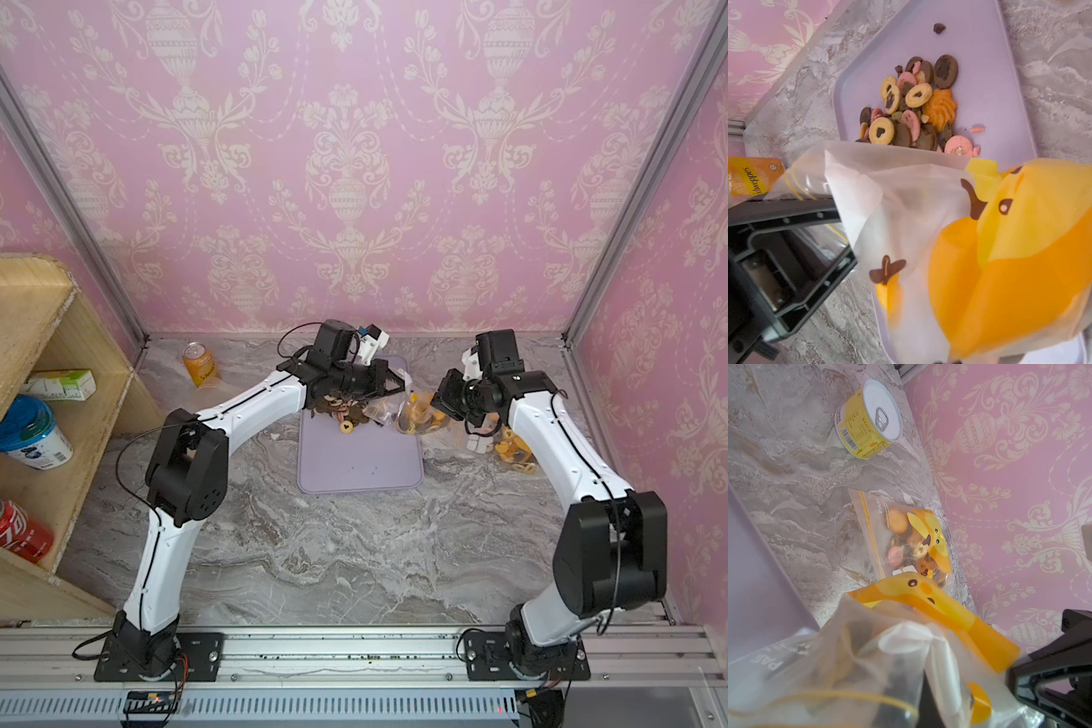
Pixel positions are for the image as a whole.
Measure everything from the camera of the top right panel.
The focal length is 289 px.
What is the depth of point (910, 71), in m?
0.328
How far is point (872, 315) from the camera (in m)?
0.429
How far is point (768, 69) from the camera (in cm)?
56.2
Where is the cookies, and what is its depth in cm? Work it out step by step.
Pixel: (912, 101)
Edges: (906, 105), (931, 85)
Size in pixels = sqrt((931 - 906)^2 + (105 - 85)^2) = 32 px
Physical size ≈ 3.1 cm
Depth = focal length * physical size / size in pixels = 289 * 3.1 / 32 = 28.0 cm
